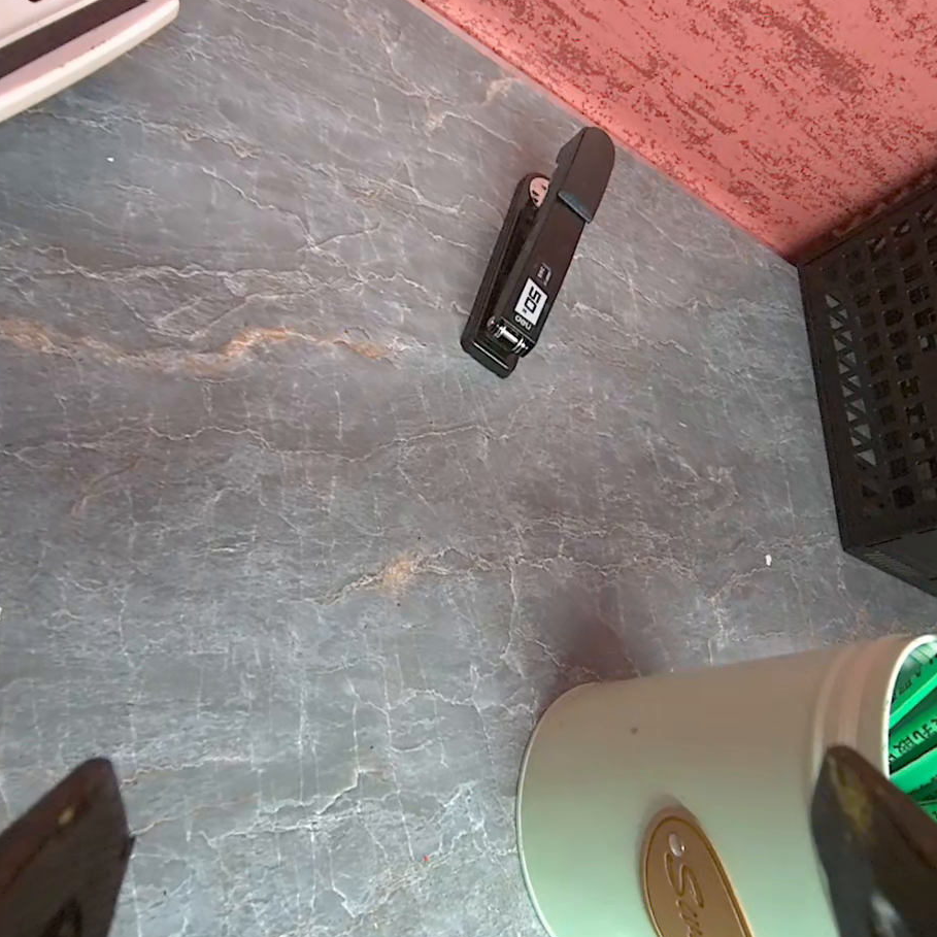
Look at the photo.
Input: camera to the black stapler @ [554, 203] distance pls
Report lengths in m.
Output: 0.379 meters.
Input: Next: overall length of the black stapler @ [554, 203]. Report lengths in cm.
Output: 14.8 centimeters.
